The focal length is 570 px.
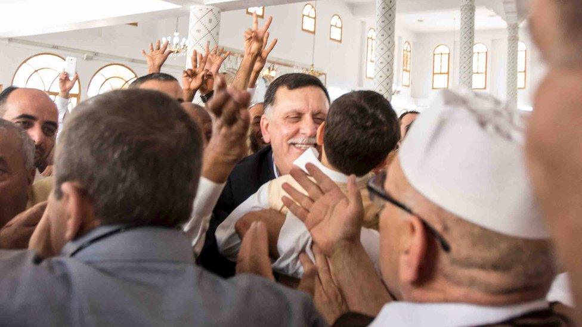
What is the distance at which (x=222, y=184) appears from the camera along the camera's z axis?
5.16 feet

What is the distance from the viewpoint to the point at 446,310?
102cm

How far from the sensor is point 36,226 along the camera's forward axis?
1.58 meters

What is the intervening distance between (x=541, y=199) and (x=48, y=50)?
15414mm

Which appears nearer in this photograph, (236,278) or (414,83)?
(236,278)

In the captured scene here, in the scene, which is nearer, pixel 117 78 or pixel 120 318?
pixel 120 318

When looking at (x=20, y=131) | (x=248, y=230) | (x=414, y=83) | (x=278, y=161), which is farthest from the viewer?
(x=414, y=83)

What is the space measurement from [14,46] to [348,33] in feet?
42.1

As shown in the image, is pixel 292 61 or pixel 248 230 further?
pixel 292 61

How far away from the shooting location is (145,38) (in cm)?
1591

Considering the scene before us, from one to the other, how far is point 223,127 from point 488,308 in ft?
2.66

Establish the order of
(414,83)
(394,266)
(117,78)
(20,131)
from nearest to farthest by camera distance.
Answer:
1. (394,266)
2. (20,131)
3. (117,78)
4. (414,83)

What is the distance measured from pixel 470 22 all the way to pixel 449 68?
11.7 meters

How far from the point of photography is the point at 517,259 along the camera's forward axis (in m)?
0.98

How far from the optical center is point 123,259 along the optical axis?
1.05 meters

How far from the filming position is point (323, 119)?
2.71m

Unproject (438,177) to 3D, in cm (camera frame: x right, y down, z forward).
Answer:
(26, 2, 102)

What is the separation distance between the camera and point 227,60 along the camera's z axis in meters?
18.0

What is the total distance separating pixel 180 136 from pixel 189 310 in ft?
1.11

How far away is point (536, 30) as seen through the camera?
47 centimetres

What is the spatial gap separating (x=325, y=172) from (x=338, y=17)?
2121cm

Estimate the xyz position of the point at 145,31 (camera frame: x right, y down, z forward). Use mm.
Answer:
(-4028, -3656, 15922)

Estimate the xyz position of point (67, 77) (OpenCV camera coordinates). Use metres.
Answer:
(-2.03, -0.78, 5.21)
